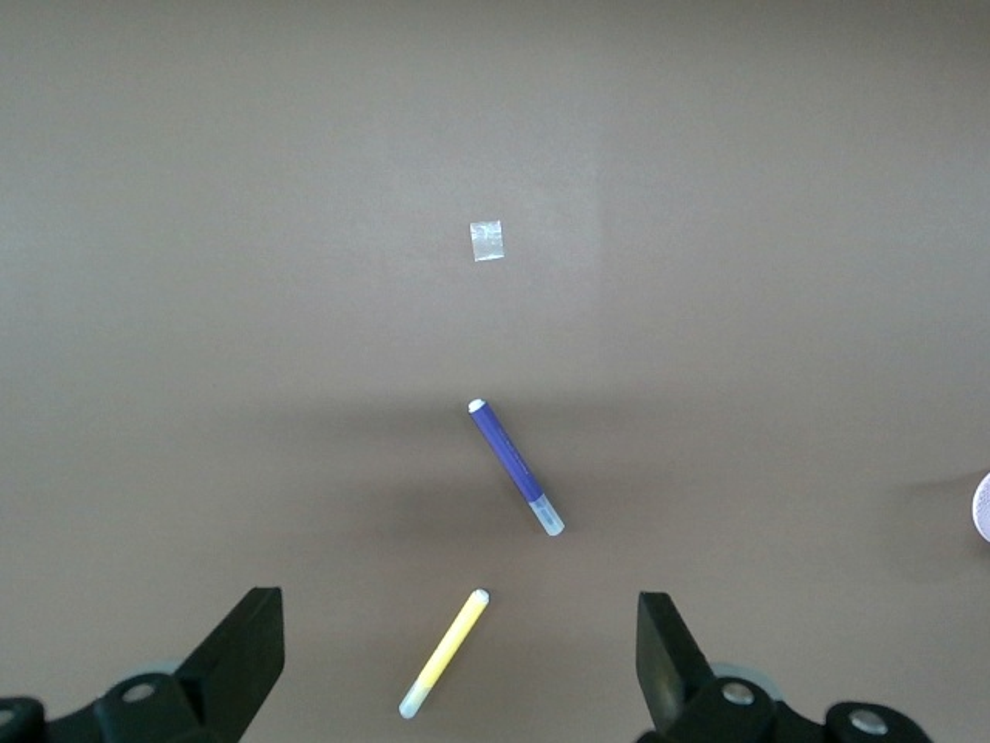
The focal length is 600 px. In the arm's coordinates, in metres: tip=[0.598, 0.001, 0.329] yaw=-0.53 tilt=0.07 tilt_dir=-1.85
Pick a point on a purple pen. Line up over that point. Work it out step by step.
Purple pen: pixel (480, 409)
Spot straight below the gripper: (480, 391)
Offset right in the picture ≈ 0.000 m
Offset up in the picture ≈ -0.013 m
Picture right, in the arm's axes = (cos(yaw), sin(yaw)) = (cos(-0.53), sin(-0.53)) = (0.863, -0.506)
Picture up, in the arm's axes = (-sin(yaw), cos(yaw)) = (0.506, 0.863)
Move = offset right * picture right + offset up * picture up = 0.000 * (0.863, -0.506) + (-0.013) * (0.506, 0.863) = (-0.007, -0.011) m
New position = tip + move = (0.598, 0.001) + (-0.007, -0.011) = (0.591, -0.010) m
Length of the move = sqrt((-0.007)^2 + (-0.011)^2) = 0.013 m
Lined up to begin with (within 0.02 m)? 0.013 < 0.02, so yes
